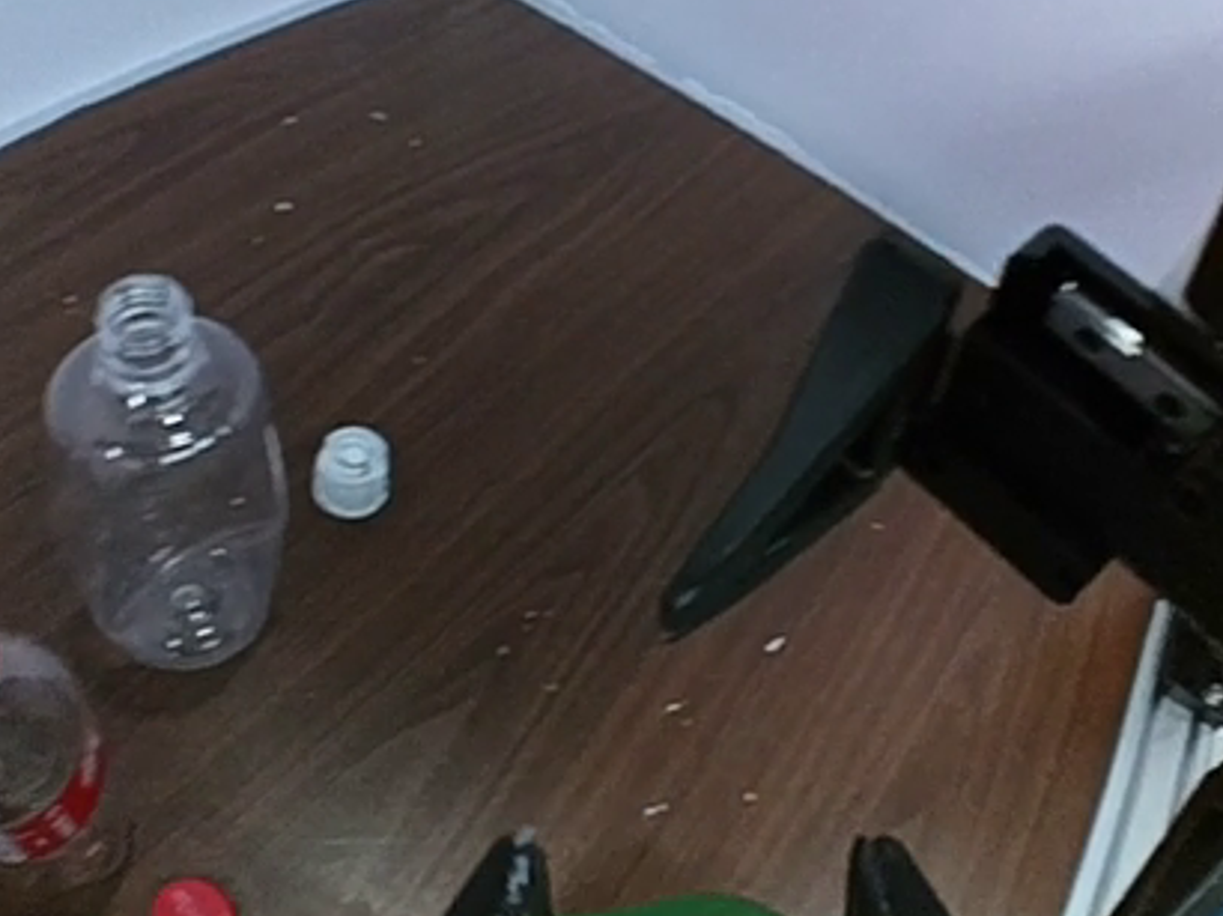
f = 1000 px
Pushing the small white cap at <350, 466> leftward: does that bring it nearer the image centre? No.
In which direction, left or right, would the small white cap at <350, 466> travel across the frame if it were taken away from the middle? Left.
